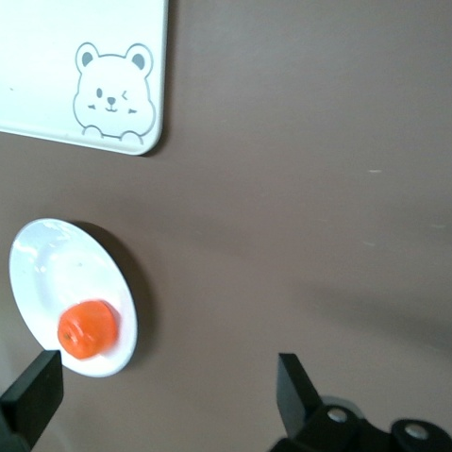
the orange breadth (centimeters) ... 7
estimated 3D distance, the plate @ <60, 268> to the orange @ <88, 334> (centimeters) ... 11
